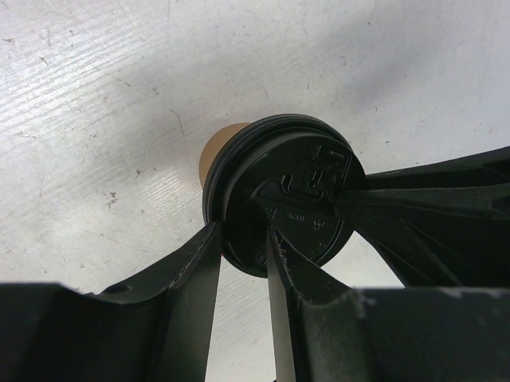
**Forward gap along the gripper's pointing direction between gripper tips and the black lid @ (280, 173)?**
2.0cm

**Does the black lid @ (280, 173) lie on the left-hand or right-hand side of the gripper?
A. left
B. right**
B

